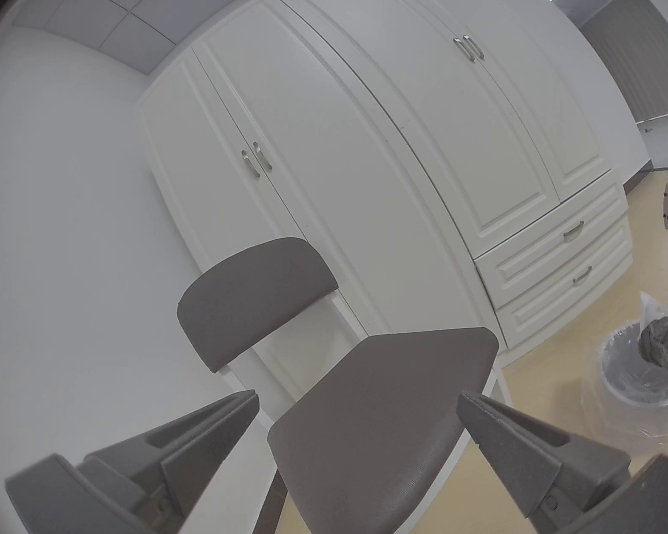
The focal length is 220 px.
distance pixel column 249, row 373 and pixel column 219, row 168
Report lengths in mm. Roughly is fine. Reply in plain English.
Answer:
Going straight from pixel column 249, row 373 to pixel column 219, row 168 covers 833 millimetres.
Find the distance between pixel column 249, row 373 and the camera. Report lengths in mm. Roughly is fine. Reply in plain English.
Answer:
The camera's distance to pixel column 249, row 373 comes out to 896 millimetres.
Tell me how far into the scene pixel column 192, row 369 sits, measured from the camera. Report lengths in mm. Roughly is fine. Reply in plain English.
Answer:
Relative to the camera, pixel column 192, row 369 sits at a depth of 690 millimetres.
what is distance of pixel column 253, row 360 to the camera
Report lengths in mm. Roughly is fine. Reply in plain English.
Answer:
The depth of pixel column 253, row 360 is 960 millimetres.
